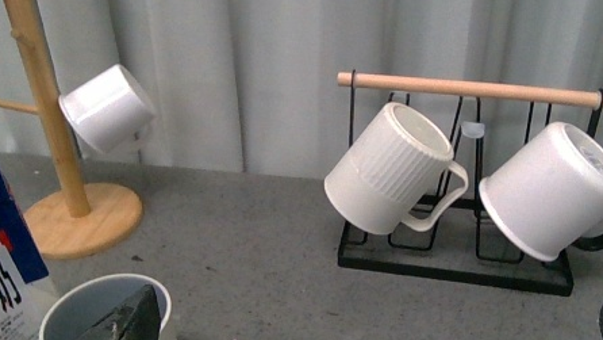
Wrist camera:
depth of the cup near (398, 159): 450 mm
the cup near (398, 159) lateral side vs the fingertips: right
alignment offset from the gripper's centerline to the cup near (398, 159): 51 mm to the right, 142 mm down
